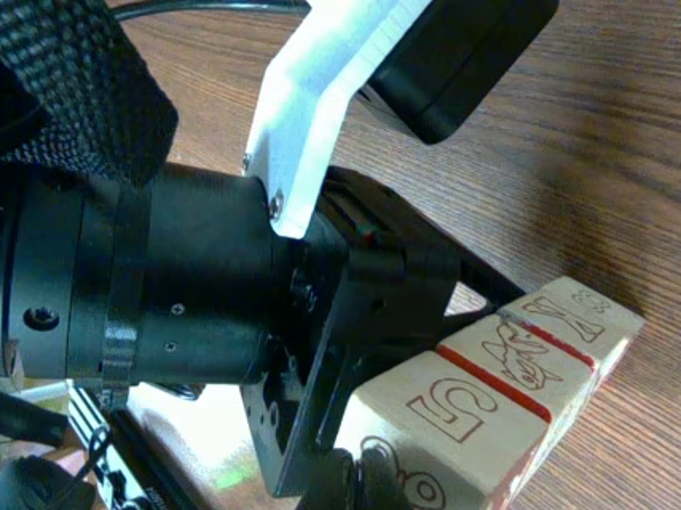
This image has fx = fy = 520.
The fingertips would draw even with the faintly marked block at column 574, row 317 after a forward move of 6.5 cm.
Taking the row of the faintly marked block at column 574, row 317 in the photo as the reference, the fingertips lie below it.
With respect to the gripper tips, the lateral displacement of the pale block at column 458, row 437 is 1.8 cm right.
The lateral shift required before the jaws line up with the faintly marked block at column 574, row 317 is 6.5 cm right.
